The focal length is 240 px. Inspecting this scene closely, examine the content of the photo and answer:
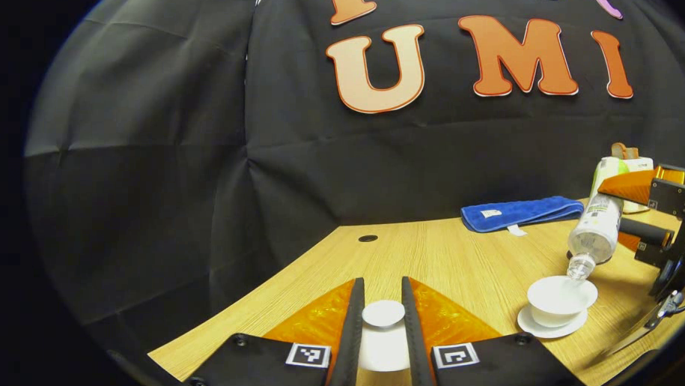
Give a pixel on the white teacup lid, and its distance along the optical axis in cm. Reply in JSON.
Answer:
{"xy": [383, 314], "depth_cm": 10.7}

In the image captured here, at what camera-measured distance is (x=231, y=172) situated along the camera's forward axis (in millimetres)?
689

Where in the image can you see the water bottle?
(597,228)

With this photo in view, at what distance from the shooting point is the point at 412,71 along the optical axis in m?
0.614

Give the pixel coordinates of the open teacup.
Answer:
(561, 297)

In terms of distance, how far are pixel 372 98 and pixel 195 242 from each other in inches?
27.41

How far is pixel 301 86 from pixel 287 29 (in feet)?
1.003

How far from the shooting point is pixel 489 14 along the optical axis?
43.9cm

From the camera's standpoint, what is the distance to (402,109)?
0.655 m

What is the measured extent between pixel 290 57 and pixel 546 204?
1.009 m

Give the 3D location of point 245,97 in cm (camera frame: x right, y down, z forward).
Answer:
(-35.7, -36.8, 73.7)

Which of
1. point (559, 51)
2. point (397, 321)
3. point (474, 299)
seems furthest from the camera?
point (559, 51)

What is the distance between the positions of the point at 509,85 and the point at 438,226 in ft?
1.762

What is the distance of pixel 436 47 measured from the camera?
558mm

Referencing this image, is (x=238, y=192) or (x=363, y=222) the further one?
(x=363, y=222)

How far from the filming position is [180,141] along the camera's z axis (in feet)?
1.698

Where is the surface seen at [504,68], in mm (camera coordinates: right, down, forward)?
(462, -415, 491)

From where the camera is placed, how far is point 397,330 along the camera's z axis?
0.097 meters

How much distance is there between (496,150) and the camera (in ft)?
1.921

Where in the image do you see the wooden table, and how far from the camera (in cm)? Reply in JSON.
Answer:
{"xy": [439, 258], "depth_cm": 47.7}

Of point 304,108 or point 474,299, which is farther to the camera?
point 304,108

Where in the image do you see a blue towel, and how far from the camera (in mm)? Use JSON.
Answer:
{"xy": [522, 211], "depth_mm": 537}
